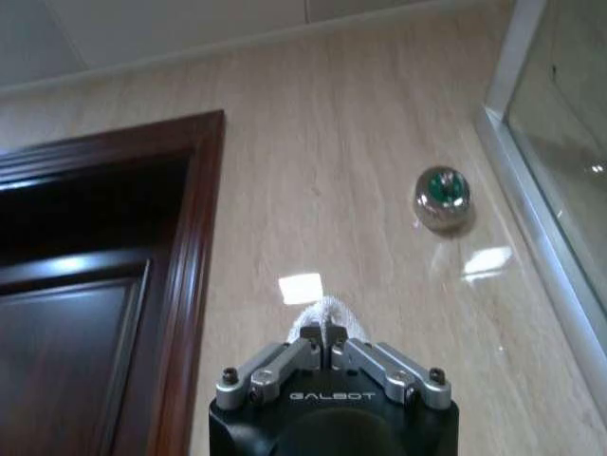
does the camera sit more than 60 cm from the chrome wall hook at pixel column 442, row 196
No

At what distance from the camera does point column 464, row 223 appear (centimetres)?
50.6 cm

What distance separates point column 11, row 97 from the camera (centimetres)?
87.8 cm

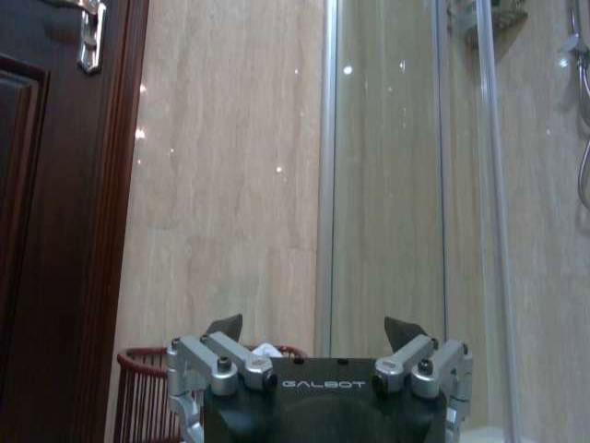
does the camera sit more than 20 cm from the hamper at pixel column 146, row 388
Yes

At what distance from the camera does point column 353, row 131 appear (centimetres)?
88.9 cm

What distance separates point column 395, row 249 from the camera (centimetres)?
67.8 cm

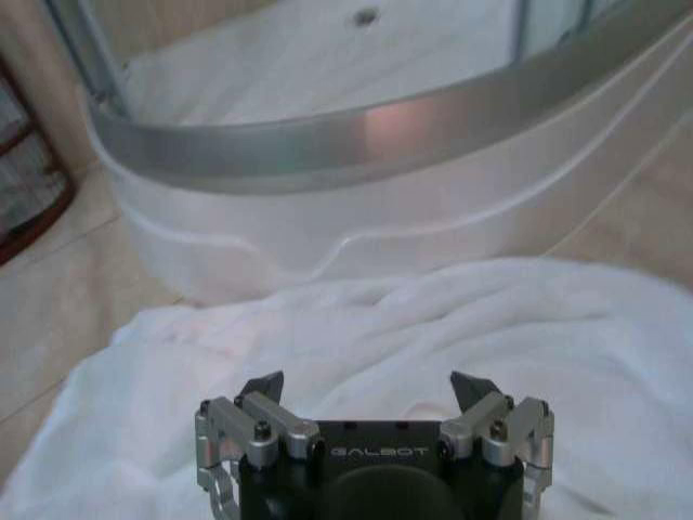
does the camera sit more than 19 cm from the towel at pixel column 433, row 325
Yes

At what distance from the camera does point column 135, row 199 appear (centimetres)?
48.9 cm

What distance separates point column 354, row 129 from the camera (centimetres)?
35.5 cm

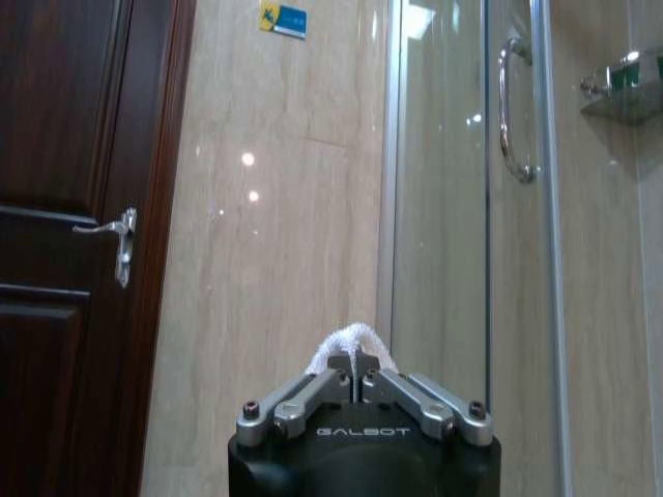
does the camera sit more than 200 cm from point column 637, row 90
No

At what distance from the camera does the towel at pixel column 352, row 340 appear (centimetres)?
20.8 cm

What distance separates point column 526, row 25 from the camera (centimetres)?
50.8 cm

